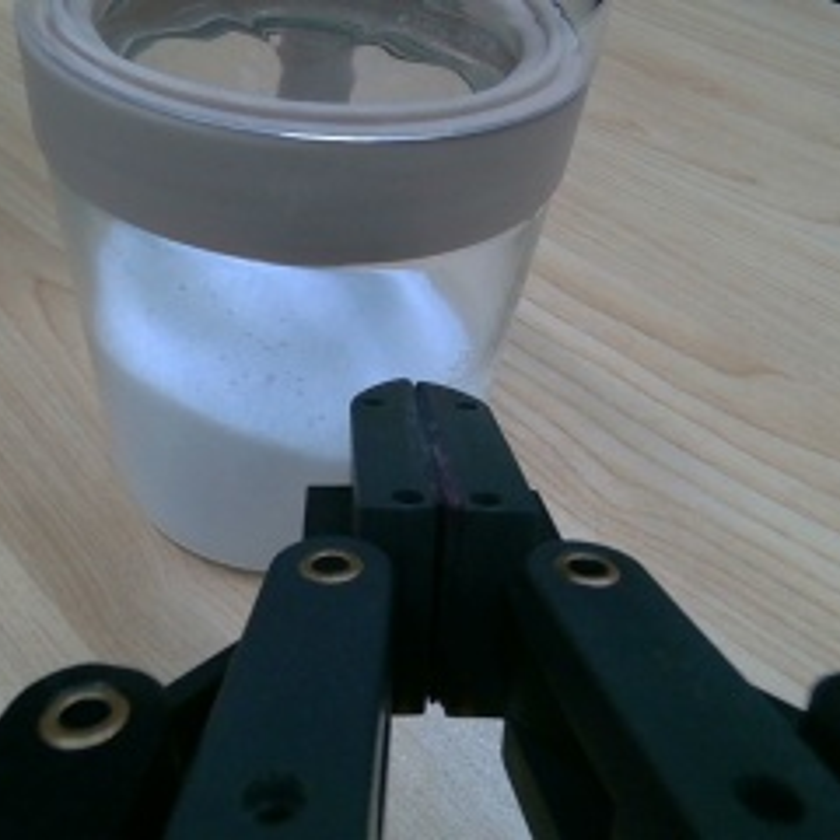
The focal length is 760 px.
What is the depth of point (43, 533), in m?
0.150
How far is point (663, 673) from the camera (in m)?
0.059
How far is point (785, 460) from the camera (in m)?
0.181
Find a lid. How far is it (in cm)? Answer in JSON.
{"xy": [306, 131], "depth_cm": 8.0}
